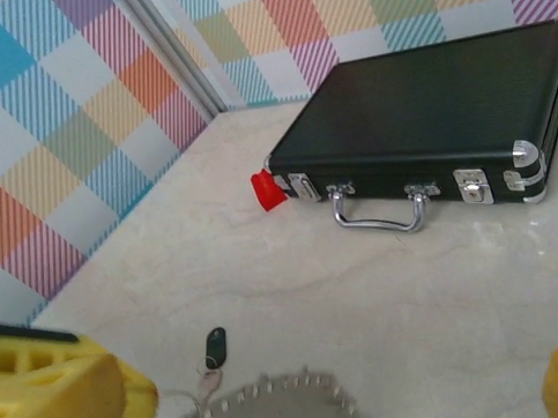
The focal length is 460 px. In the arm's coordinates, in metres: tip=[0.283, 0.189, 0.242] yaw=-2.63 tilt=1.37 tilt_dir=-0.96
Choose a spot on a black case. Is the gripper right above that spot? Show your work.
Black case: at (434, 112)
Spot straight below the gripper: below the picture
Error right in the picture: about 0.040 m
Error up in the picture: about 0.343 m
Picture right, in the arm's axes = (cos(yaw), sin(yaw)) = (cos(-2.63), sin(-2.63)) = (-0.872, -0.490)
Picture up, in the arm's axes = (-sin(yaw), cos(yaw)) = (0.490, -0.872)
Move = error right * picture right + error up * picture up = 0.040 * (-0.872, -0.490) + 0.343 * (0.490, -0.872) = (0.133, -0.319) m
New position = tip + move = (0.283, 0.189) + (0.133, -0.319) = (0.416, -0.130) m
Length of the move = sqrt(0.133^2 + (-0.319)^2) = 0.346 m
Lined up (within 0.02 m)? 0.346 >= 0.02, so no
